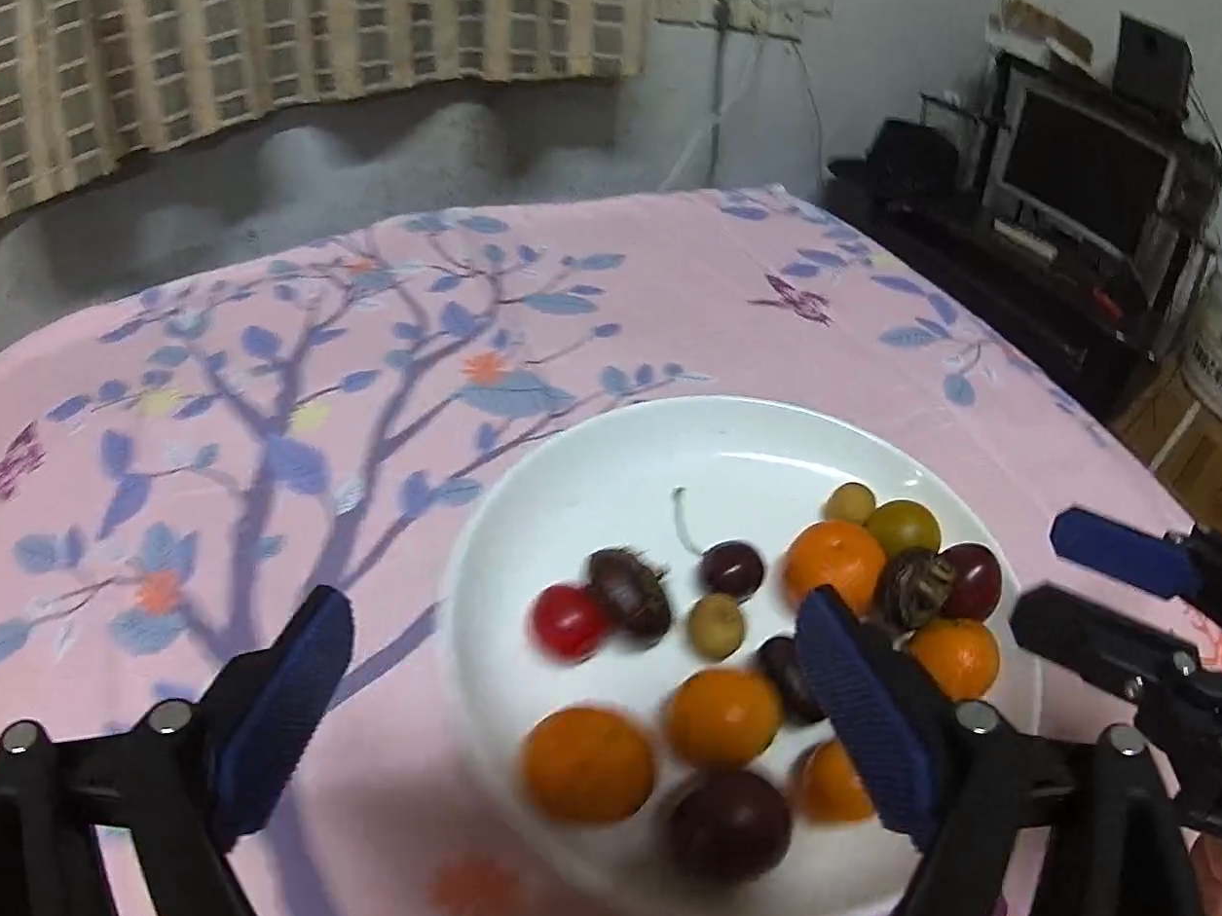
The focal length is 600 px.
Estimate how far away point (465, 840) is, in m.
0.172
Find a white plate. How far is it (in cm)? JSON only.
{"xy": [757, 466], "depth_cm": 30.0}
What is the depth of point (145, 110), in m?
0.525
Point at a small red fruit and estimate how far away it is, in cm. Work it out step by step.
Location: (568, 620)
Opposite edges: (539, 594), (595, 651)
Span in pixels = √((595 − 539)² + (651 − 594)²) = 80 px
Actual span ≈ 3.0 cm
Depth = focal length × actual span / span in pixels = 600 × 3.0 / 80 = 22.5 cm
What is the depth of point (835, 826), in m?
0.170
